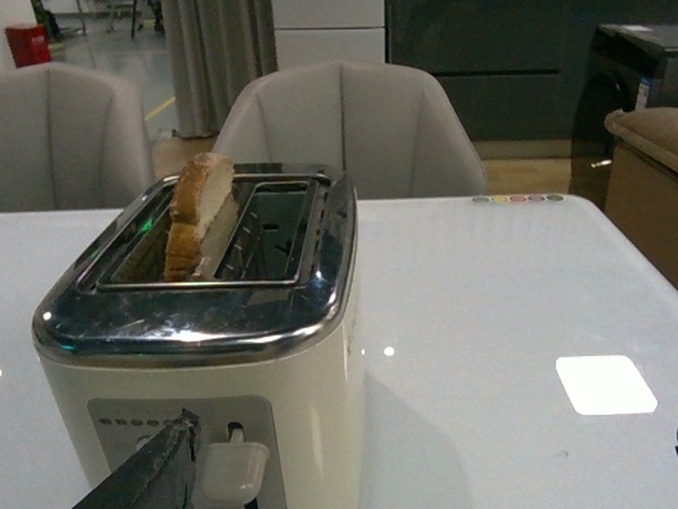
What's nearer the camera in this picture, the point at <238, 230> or the point at <393, 399>?
Answer: the point at <238, 230>
Is the point at <533, 311> less than 100cm away from where the picture was taken? Reply YES or NO.
Answer: YES
How far into the scene is the point at <241, 177>, counting from the camera?
Answer: 43.4cm
Depth reading at the point at <299, 475>?
Answer: 28.4cm
Depth to the point at <241, 336>, please.
Answer: 25.2cm
Find the distance between the point at <561, 450> and the camera.
Answer: 42.8cm
In three-dimensional space, how far apart are the point at <241, 177> and the point at <241, 336>?
Answer: 20.6cm
